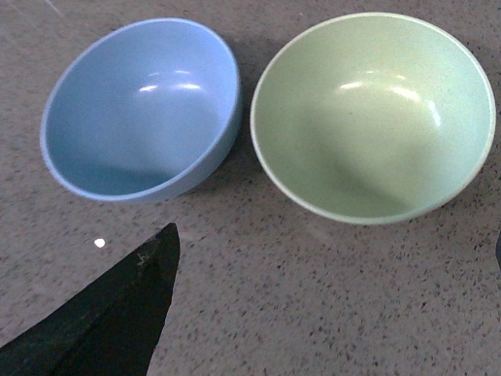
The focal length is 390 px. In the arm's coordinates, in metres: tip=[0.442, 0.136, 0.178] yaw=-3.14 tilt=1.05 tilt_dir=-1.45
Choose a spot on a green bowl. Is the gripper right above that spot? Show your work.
Green bowl: pixel (373, 120)
Going straight down, the gripper lands at: (357, 306)
Offset right in the image ≈ 0.018 m
Offset up in the image ≈ 0.120 m
Image right, in the arm's axes = (cos(yaw), sin(yaw)) = (cos(-3.14), sin(-3.14)) = (-1.000, -0.002)
Image up, in the arm's axes = (-sin(yaw), cos(yaw)) = (0.002, -1.000)
Move = offset right × image right + offset up × image up = 0.018 × (-1.000, -0.002) + 0.120 × (0.002, -1.000) = (-0.018, -0.120) m
Goal = tip + move = (0.442, 0.136) + (-0.018, -0.120) = (0.424, 0.016) m
Length of the move = √((-0.018)² + (-0.120)²) = 0.121 m
Lined up (within 0.02 m)? 0.121 ≥ 0.02, so no
